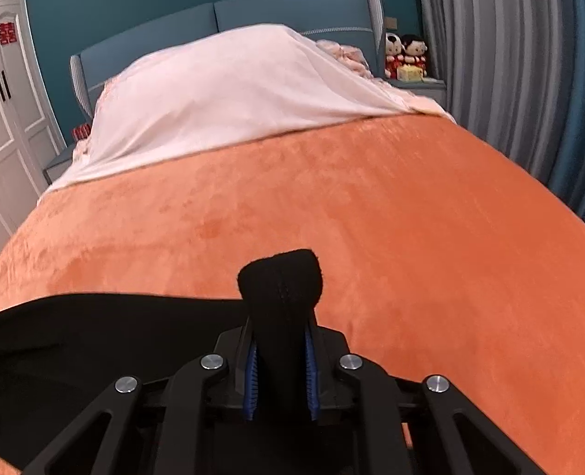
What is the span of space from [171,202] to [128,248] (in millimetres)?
172

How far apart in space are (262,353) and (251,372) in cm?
1.7

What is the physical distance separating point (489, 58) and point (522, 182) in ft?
2.962

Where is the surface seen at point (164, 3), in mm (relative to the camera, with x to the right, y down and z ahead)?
(-759, -1420, 1150)

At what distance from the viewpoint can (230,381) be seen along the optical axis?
0.072 m

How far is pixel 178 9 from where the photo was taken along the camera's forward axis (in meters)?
1.195

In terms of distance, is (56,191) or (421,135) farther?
(56,191)

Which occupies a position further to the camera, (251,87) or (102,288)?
(251,87)

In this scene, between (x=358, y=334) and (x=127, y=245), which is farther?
(x=127, y=245)

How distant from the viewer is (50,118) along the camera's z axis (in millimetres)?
1421

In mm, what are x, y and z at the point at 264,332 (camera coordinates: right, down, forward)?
(-10, 33, 96)

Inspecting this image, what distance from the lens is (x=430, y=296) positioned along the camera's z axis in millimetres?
370

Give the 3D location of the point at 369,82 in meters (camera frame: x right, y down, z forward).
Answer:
(0.298, -0.591, 0.944)

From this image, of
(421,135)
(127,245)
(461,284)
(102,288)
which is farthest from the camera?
(421,135)

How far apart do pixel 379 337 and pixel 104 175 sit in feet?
3.475

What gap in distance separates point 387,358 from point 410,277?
14.1cm

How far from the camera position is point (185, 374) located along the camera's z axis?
0.229ft

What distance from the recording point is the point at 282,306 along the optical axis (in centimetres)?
10.0

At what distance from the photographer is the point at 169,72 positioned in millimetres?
857

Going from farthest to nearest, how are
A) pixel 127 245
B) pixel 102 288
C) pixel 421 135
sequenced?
pixel 421 135 → pixel 127 245 → pixel 102 288

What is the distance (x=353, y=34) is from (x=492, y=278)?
1521 millimetres

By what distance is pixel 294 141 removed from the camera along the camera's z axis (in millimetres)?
850

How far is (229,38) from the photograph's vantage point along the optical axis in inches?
34.17
